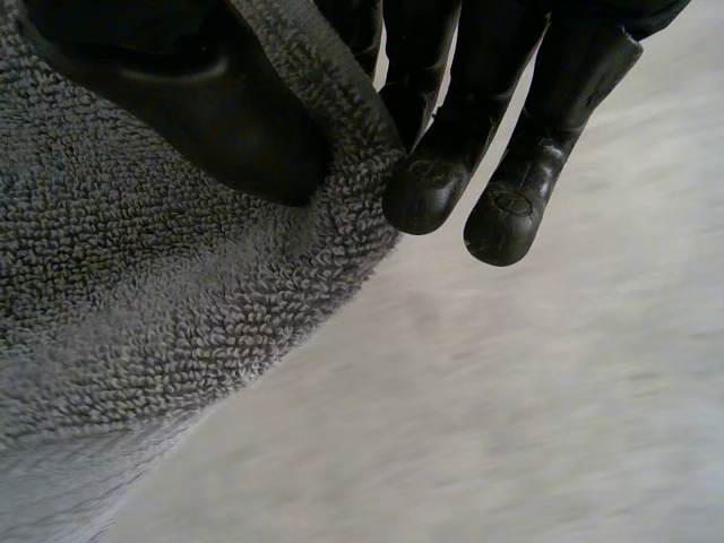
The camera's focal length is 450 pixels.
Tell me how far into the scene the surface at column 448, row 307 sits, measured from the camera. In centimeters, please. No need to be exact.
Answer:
roughly 56 centimeters
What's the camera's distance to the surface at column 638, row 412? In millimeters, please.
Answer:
roughly 594 millimeters
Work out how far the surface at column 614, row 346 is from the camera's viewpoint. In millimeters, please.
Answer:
roughly 602 millimeters
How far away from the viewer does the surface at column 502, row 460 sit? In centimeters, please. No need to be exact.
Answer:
roughly 55 centimeters
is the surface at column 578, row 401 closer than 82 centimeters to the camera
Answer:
yes
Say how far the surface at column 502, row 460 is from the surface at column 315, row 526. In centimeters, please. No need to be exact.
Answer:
roughly 24 centimeters
